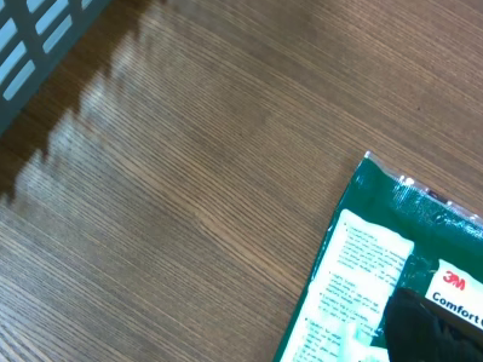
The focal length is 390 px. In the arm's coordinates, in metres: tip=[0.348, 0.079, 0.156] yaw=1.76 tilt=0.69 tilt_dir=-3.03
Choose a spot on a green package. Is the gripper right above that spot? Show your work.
Green package: pixel (406, 240)
Where the gripper would land: (165, 282)
Gap right in the picture: about 0.162 m
Gap up in the picture: about 0.029 m
Picture right, in the arm's axes = (cos(yaw), sin(yaw)) = (cos(1.76), sin(1.76)) = (-0.188, 0.982)
Picture up, in the arm's axes = (-sin(yaw), cos(yaw)) = (-0.982, -0.188)
Move = gap right * picture right + gap up * picture up = 0.162 * (-0.188, 0.982) + 0.029 * (-0.982, -0.188) = (-0.059, 0.154) m
Target = tip + move = (0.348, 0.079) + (-0.059, 0.154) = (0.289, 0.233) m
Distance to move = sqrt((-0.059)^2 + 0.154^2) = 0.165 m
Lined up (within 0.02 m)? 0.165 >= 0.02, so no
